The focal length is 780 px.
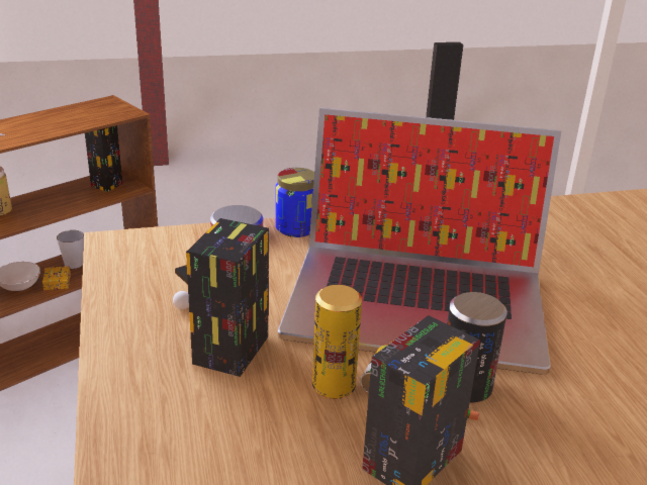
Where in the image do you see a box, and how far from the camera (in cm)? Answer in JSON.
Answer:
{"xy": [228, 295], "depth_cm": 91.5}

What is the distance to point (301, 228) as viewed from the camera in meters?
1.27

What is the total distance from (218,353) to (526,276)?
494 mm

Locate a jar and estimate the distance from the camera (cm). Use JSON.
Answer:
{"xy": [294, 201], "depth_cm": 124.6}

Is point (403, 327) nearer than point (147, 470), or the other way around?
point (147, 470)

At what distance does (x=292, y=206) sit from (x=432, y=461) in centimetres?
54.5

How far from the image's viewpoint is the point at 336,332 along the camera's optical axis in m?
0.89

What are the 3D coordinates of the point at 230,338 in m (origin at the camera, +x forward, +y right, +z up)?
(0.946, -0.112, -0.116)

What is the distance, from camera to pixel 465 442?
88.7cm

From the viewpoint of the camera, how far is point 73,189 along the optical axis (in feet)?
7.93

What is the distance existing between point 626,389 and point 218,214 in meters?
0.66

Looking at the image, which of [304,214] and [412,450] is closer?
[412,450]

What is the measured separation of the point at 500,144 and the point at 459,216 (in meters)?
0.12

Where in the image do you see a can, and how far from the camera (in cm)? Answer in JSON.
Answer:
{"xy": [336, 341], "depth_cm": 89.5}

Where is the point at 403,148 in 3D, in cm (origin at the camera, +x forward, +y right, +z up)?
(117.3, 12.0, 14.1)

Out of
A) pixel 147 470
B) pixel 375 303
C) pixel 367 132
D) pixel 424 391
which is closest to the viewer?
pixel 424 391

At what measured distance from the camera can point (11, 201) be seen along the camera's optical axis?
2.33 meters

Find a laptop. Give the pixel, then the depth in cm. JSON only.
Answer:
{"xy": [428, 225], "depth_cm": 119.8}

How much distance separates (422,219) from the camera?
119.7cm

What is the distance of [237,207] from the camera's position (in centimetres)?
129.3

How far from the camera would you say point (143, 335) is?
3.400 feet
